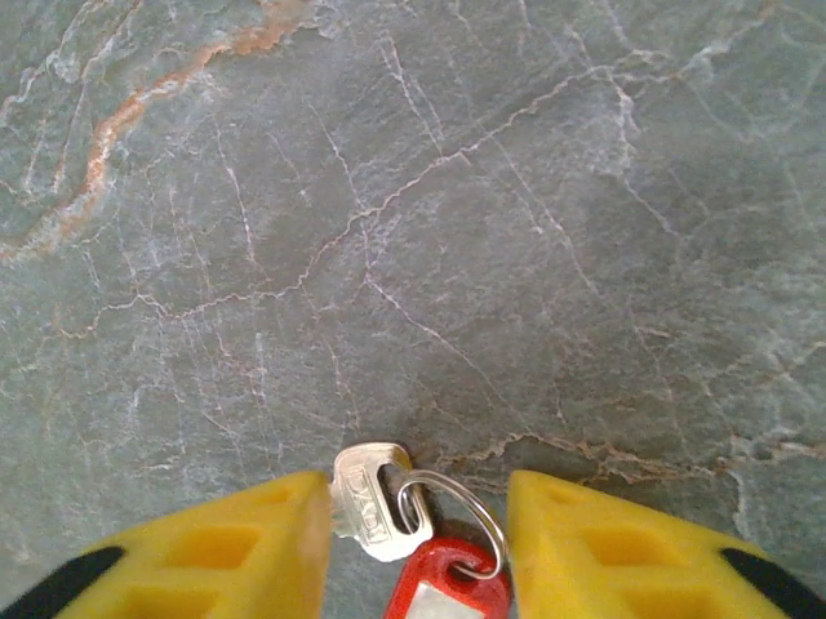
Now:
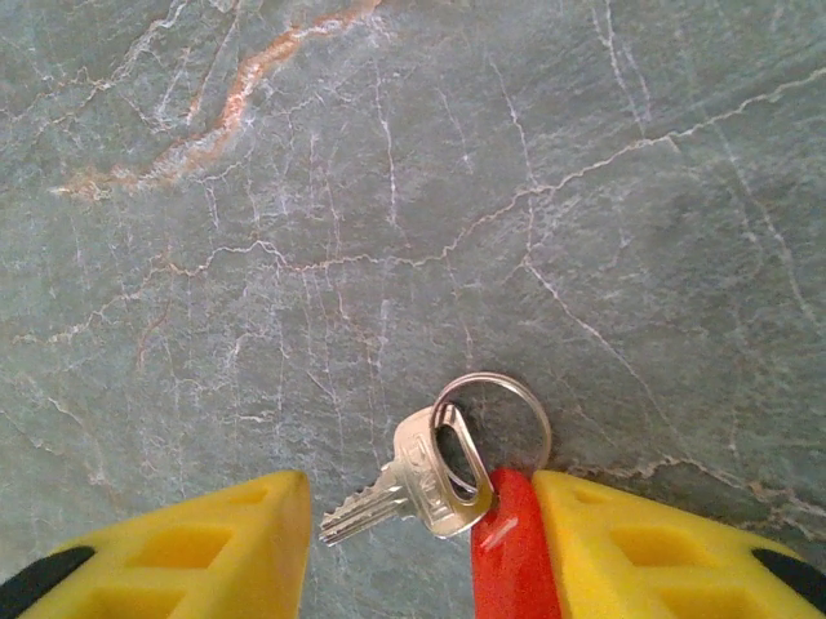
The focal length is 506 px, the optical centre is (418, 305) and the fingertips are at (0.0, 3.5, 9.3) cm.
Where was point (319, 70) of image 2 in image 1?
[166, 128]
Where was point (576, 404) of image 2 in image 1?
[431, 400]
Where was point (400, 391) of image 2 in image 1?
[286, 415]
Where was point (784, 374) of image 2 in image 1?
[585, 344]
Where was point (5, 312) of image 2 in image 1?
out of view
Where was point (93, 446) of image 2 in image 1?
[13, 526]
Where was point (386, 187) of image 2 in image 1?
[241, 229]
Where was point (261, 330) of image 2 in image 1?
[154, 380]
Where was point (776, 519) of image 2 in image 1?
[603, 471]
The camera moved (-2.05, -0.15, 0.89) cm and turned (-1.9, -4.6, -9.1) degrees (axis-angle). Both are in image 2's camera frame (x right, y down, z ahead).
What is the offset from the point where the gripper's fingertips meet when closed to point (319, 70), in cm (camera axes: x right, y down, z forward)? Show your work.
Same point in image 1: (166, 128)
Lens distortion: small
Corrected for the turn = (166, 128) rotated by (1.9, 4.6, 9.1) degrees = (243, 81)
Disparity in x = 243 - 319 = -76 px
Pixels from centre = 243 - 418 = -175 px
Depth = (focal length * move right - pixels from centre * move ahead) / disparity = (506 * (-2.05) - (-175) * 0.89) / (-76) = (-1037.3 - (-155.75)) / (-76) = -881.55 / (-76) = 11.6 cm
Right of the camera = (x - centre x) * depth / focal length = (319 - 418) * 11.6 / 506 = -2.3 cm
Down from the camera = (y - centre y) * depth / focal length = (70 - 305) * 11.6 / 506 = -5.4 cm
From the fingertips = (right, down, depth) - fingertips = (-2.3, -5.4, 11.6) - (0.0, 3.5, 9.3) = (-2.3, -8.9, 2.3) cm
Would the fingertips close on that exact spot? no
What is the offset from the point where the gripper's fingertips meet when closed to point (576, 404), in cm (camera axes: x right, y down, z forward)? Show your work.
Same point in image 1: (431, 400)
Lens distortion: small
Corrected for the turn = (431, 400) rotated by (1.9, 4.6, 9.1) degrees = (458, 387)
Disparity in x = 458 - 576 = -118 px
Pixels from centre = 458 - 418 = 40 px
Depth = (focal length * move right - pixels from centre * move ahead) / disparity = (506 * (-2.05) - 40 * 0.89) / (-118) = (-1037.3 - 35.6) / (-118) = -1072.9 / (-118) = 9.1 cm
Right of the camera = (x - centre x) * depth / focal length = (576 - 418) * 9.1 / 506 = 2.8 cm
Down from the camera = (y - centre y) * depth / focal length = (404 - 305) * 9.1 / 506 = 1.8 cm
From the fingertips = (right, down, depth) - fingertips = (2.8, 1.8, 9.1) - (0.0, 3.5, 9.3) = (2.8, -1.7, -0.2) cm
Would the fingertips close on that exact spot? maybe
